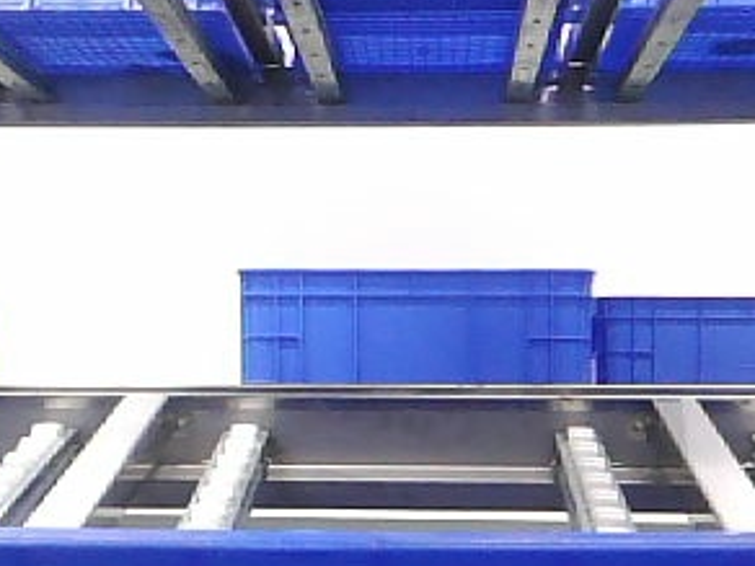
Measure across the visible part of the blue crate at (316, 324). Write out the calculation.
Real span: about 36.5 cm
Edges: (243, 325), (590, 328)
Apparent span = sqrt((590 - 243)^2 + (328 - 325)^2) = 347 px
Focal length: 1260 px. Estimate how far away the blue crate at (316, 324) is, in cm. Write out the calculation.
Distance from the camera = focal length * real span / apparent span = 1260 * 36.5 / 347 = 132.5 cm
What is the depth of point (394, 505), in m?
1.099
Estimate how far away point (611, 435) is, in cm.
102.9
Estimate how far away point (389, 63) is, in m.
1.712
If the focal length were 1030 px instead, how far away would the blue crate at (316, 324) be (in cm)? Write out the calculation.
Distance from the camera = focal length * real span / apparent span = 1030 * 36.5 / 347 = 108.3 cm
